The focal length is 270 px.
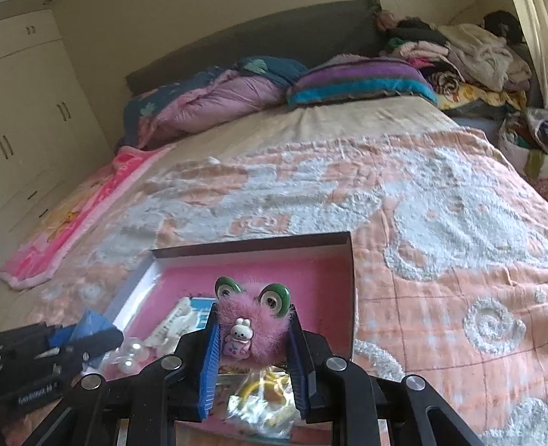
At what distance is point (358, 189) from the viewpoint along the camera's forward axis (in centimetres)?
43.5

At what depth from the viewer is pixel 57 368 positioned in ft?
0.35

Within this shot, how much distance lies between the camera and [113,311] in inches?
11.79

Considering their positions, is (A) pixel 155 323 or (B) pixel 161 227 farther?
(B) pixel 161 227

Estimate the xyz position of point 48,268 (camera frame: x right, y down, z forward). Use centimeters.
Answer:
(-62.8, 11.3, 53.9)

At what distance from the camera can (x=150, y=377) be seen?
0.196 ft

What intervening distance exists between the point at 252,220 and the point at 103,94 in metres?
2.79

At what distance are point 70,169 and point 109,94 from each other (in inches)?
34.52

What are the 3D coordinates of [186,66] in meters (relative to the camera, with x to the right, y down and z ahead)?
(-0.674, -1.284, 1.811)

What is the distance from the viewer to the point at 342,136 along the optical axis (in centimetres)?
66.7

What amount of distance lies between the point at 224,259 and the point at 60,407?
1.039 ft

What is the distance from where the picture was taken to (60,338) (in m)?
0.15

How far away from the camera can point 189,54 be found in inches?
69.63

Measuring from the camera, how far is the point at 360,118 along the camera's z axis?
2.533 feet

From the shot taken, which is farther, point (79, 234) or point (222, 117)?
point (222, 117)

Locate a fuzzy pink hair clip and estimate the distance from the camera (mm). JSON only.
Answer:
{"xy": [255, 322], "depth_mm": 102}

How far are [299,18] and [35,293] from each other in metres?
2.11

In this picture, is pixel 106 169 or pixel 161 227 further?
pixel 106 169
